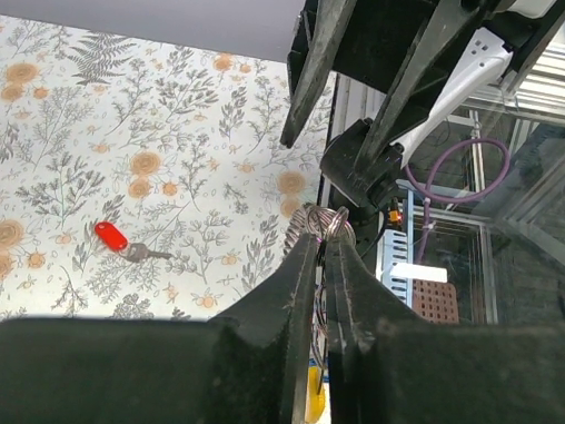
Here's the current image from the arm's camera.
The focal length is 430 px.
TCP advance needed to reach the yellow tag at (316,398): 4.2 centimetres
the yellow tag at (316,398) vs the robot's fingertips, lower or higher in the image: lower
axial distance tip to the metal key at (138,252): 19.8 centimetres
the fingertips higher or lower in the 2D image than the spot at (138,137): lower
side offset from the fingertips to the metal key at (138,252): 22.9 centimetres left
